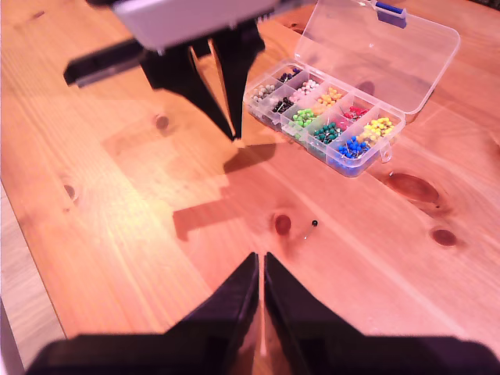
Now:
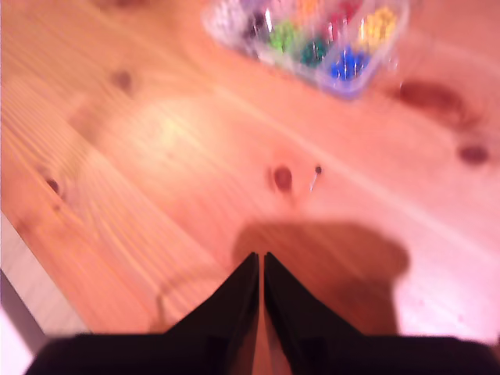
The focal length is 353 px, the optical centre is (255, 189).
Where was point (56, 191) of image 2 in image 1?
[71, 195]
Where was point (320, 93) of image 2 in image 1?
[326, 166]
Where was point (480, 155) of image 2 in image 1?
[450, 238]
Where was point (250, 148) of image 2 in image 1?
[259, 195]
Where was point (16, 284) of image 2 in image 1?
out of view
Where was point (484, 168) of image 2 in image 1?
[452, 249]
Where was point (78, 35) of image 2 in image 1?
[131, 81]
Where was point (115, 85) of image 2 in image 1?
[152, 124]
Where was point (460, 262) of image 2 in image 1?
[425, 322]
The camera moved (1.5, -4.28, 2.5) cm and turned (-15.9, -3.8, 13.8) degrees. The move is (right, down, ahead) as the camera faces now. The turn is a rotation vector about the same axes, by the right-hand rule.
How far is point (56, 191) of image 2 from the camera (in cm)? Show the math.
Same point in image 1: (71, 195)
Lens distortion: small
Corrected for the turn = (71, 195) rotated by (15.9, 3.8, -13.8) degrees = (92, 139)
Shift in y = 139 - 191 = -52 px
Pixels from centre = 139 - 189 = -50 px
Depth = (focal length * move down - pixels from centre * move ahead) / shift = (353 * (-4.28) - (-50) * 2.5) / (-52) = (-1510.84 - (-125)) / (-52) = -1385.84 / (-52) = 26.7 cm
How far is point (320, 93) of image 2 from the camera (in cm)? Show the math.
Same point in image 1: (326, 166)
Lens distortion: small
Corrected for the turn = (326, 166) rotated by (15.9, 3.8, -13.8) degrees = (336, 42)
Shift in y = 42 - 93 = -51 px
Pixels from centre = 42 - 189 = -147 px
Depth = (focal length * move down - pixels from centre * move ahead) / shift = (353 * (-4.28) - (-147) * 2.5) / (-51) = (-1510.84 - (-367.5)) / (-51) = -1143.34 / (-51) = 22.4 cm
